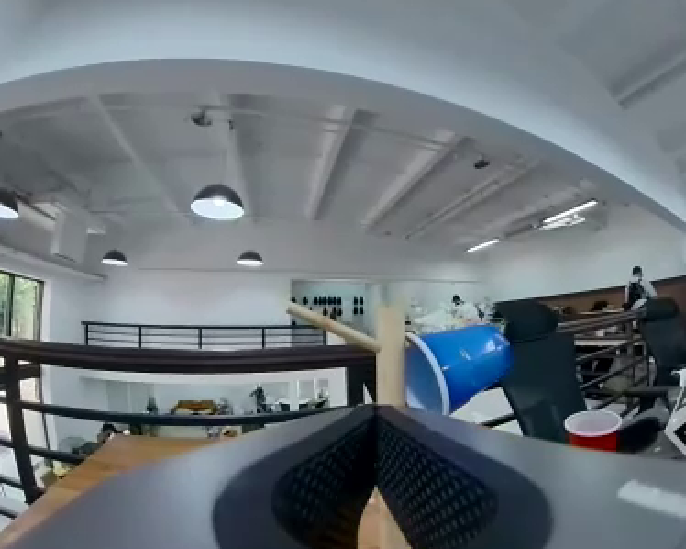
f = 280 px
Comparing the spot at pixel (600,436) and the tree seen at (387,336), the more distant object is the spot at pixel (600,436).
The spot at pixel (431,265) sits 731 centimetres from the camera.
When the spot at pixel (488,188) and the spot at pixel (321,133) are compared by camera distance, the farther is the spot at pixel (488,188).
